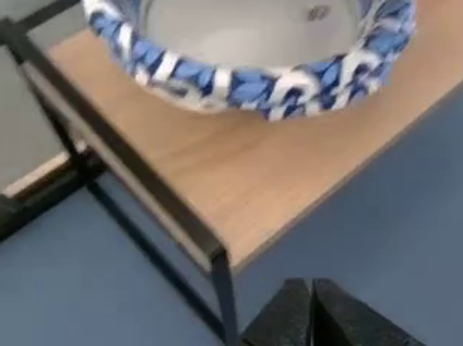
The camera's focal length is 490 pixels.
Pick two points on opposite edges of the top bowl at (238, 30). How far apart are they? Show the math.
True size ≈ 15.9 cm
Edge pixels: (86, 13), (400, 51)
Size in pixels = sqrt((400 - 86)^2 + (51 - 13)^2) = 316 px
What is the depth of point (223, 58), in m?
0.282
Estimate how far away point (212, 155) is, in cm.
28.4
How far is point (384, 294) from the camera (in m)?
0.408
